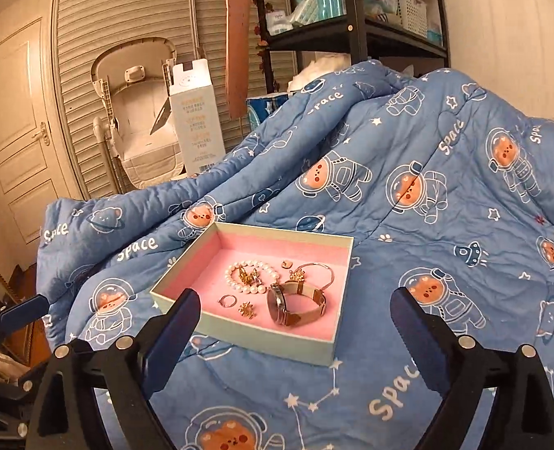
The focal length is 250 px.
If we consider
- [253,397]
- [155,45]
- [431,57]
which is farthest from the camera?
[155,45]

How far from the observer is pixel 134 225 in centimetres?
35.5

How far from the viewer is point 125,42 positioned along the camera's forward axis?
90.6 cm

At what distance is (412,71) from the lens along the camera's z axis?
829 millimetres

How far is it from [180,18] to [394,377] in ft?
5.78

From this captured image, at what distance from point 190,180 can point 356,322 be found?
34.5cm

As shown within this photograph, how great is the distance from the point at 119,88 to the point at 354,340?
1438mm

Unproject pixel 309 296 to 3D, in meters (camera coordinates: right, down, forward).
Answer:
(0.037, 0.084, 0.285)

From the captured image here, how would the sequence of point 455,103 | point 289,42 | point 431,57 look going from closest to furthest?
point 455,103 < point 289,42 < point 431,57

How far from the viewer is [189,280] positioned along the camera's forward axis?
316 millimetres

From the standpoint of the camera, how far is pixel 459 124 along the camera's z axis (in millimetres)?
305

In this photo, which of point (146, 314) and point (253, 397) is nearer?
point (253, 397)

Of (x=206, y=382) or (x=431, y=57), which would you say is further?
(x=431, y=57)

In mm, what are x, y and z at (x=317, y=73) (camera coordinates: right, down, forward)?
(119, -469, 673)

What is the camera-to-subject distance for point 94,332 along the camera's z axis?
0.24m

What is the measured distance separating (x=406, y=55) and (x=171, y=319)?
4.758ft

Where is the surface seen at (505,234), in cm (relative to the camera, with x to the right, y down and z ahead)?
(35.9, 1.8, 27.7)

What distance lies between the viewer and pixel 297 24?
28.31 inches

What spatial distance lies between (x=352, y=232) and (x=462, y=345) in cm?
32.6

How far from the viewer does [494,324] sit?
0.18 metres

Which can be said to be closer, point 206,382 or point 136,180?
point 206,382

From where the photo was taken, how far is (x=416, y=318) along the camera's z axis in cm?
8.1

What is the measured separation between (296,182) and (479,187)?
0.31 m
